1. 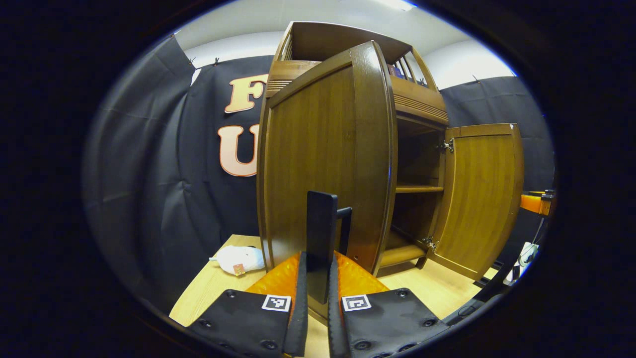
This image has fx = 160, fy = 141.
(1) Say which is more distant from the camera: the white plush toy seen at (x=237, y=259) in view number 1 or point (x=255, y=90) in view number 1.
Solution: Point (x=255, y=90) in view number 1
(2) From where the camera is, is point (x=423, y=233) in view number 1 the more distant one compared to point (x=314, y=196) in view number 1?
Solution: Yes
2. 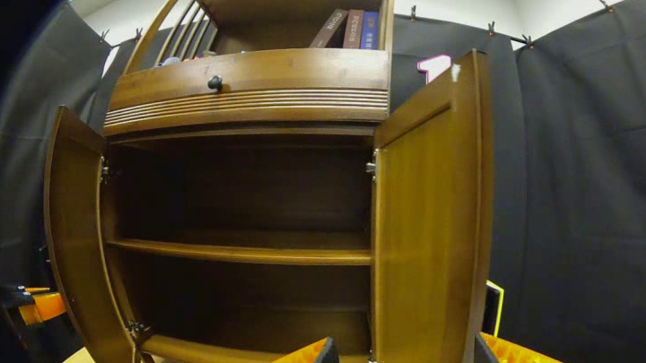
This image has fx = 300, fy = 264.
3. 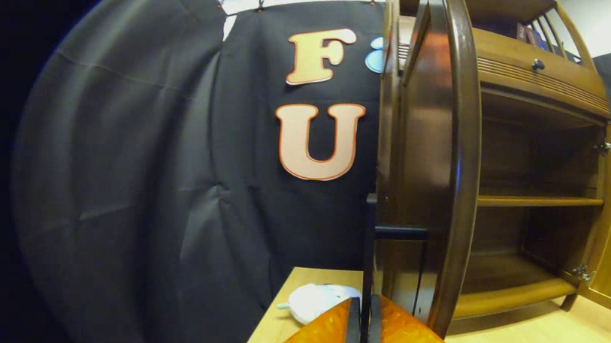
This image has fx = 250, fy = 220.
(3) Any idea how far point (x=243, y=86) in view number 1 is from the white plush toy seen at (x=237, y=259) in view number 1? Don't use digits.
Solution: One hundred six centimetres
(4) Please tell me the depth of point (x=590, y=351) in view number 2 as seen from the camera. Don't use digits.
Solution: Forty-seven centimetres
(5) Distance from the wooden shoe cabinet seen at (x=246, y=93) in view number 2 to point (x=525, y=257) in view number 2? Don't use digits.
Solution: One hundred sixteen centimetres
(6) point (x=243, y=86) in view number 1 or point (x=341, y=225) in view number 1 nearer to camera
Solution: Point (x=341, y=225) in view number 1
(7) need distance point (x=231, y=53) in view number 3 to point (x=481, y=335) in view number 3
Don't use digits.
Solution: One hundred forty-six centimetres
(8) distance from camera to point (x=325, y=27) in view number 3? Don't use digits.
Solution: Ninety-two centimetres
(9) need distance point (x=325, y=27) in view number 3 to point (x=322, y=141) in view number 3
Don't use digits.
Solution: Sixty-two centimetres
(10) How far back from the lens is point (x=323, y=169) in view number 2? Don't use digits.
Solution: Eighty-three centimetres
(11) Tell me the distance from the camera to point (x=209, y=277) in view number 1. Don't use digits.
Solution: Thirty-five centimetres
